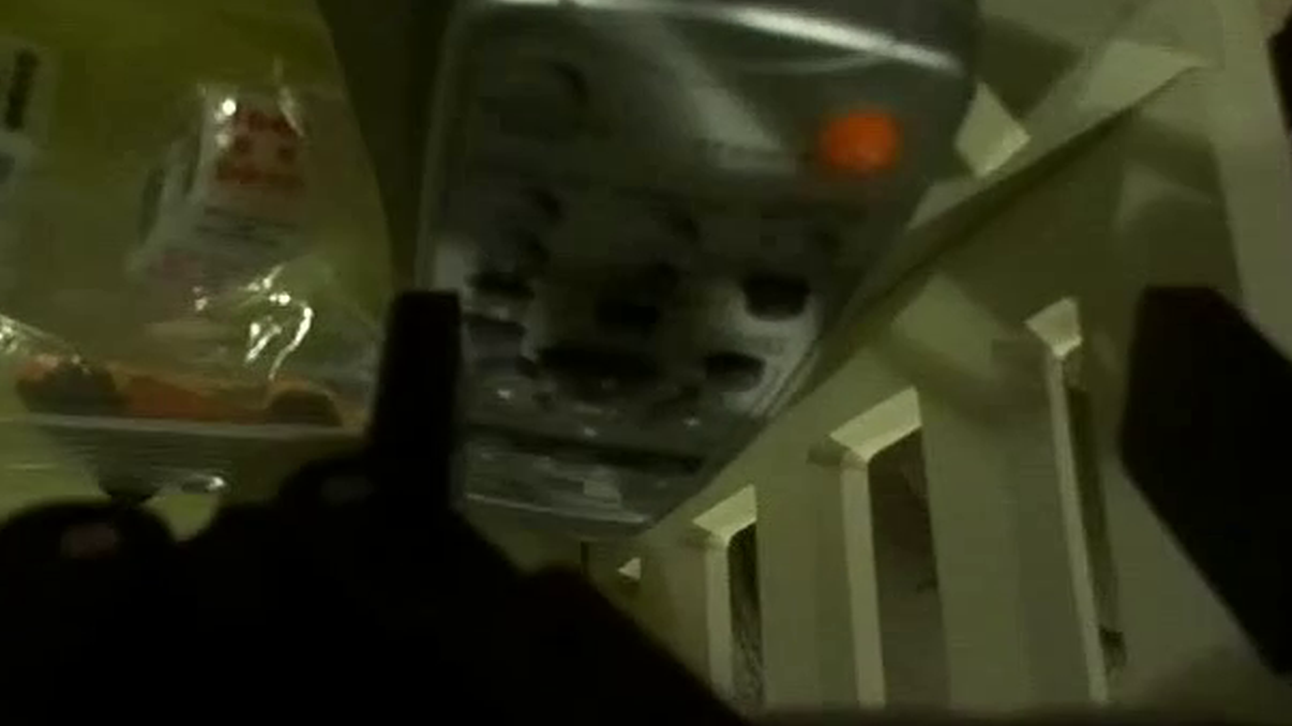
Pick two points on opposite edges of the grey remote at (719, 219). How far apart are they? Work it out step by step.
True size ≈ 4.7 cm
Edges: (420, 169), (892, 248)
Apparent size = √((892 − 420)² + (248 − 169)²) = 479 px
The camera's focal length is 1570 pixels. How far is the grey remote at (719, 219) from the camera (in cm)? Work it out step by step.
Depth = focal length × true size / apparent size = 1570 × 4.7 / 479 = 15.4 cm
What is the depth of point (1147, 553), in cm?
20.1
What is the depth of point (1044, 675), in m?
0.217
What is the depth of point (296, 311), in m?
0.230
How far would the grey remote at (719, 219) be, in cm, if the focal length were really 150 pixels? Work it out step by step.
Depth = focal length × true size / apparent size = 150 × 4.7 / 479 = 1.5 cm
